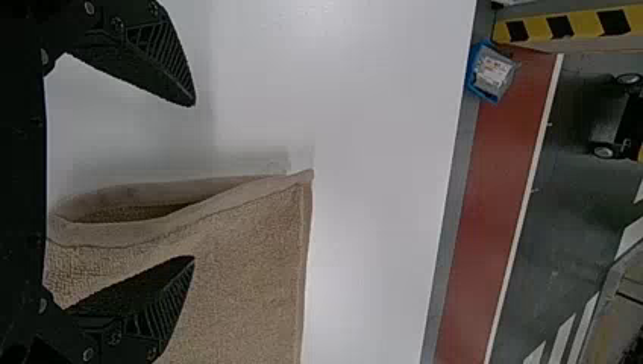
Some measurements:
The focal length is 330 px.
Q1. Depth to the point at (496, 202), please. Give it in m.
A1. 2.323

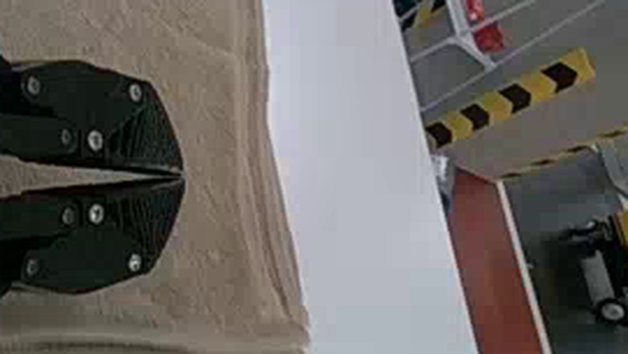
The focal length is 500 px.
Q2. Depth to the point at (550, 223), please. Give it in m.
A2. 3.473

